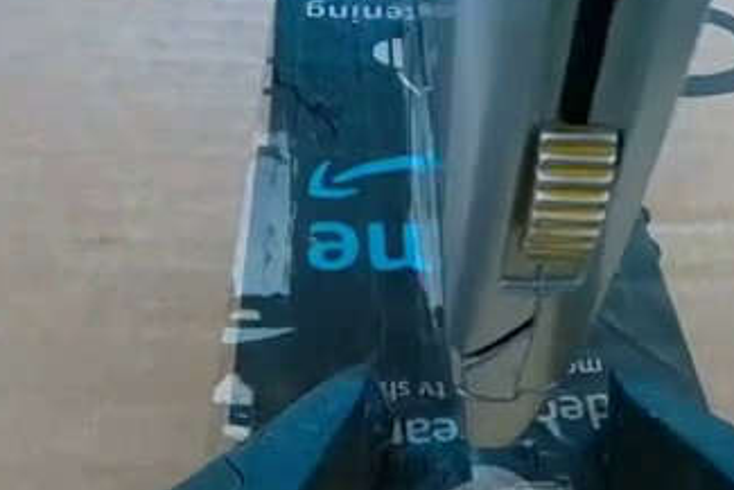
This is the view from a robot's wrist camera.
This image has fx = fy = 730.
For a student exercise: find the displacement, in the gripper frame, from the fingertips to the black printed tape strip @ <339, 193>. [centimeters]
2.3 left / 2.7 up / 3.2 forward
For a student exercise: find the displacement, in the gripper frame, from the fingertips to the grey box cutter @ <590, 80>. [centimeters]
0.6 right / 5.1 up / 3.0 back
